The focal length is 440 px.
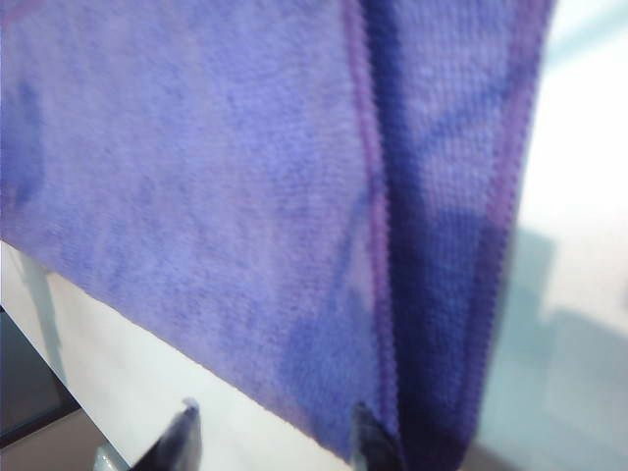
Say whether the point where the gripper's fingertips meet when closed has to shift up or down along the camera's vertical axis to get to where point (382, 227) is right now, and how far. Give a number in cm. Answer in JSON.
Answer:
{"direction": "up", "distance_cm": 3.9}

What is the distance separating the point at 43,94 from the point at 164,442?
0.667 feet

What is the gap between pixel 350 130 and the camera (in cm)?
9.7

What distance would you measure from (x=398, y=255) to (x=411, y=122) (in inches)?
1.13

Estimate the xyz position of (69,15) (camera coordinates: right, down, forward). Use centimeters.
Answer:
(-10.1, -8.8, 18.0)

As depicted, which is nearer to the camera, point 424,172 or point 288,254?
point 424,172

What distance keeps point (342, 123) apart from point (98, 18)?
12.1 cm

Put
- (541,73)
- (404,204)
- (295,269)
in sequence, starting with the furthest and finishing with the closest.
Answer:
(295,269), (404,204), (541,73)

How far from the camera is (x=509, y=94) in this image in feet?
0.248

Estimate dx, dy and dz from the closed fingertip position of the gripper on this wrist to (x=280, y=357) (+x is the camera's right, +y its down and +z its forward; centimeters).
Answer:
(-0.3, 0.0, 3.8)

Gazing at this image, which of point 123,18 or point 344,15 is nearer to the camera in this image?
point 344,15

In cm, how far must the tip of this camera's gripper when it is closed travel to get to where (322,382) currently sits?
2.9

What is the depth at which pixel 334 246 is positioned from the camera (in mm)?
110

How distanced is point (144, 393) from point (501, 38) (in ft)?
0.862

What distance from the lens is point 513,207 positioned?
3.16 inches

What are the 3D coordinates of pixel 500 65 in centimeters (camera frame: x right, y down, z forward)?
(3.0, -2.8, 7.5)

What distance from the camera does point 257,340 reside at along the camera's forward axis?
0.459 feet

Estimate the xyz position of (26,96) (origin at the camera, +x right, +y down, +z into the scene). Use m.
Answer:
(-0.154, -0.072, 0.234)

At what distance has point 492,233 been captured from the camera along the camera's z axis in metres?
0.084

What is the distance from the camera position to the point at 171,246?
16.6cm

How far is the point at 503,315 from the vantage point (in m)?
0.087

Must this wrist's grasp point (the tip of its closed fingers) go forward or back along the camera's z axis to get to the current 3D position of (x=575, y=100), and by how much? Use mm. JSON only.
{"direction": "back", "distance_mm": 27}

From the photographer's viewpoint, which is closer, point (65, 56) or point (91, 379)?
point (65, 56)

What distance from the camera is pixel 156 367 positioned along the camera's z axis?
0.771 ft

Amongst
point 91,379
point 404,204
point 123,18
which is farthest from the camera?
point 91,379

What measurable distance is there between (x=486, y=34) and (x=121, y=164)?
15.0 cm

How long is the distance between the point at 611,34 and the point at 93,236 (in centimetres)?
20.8
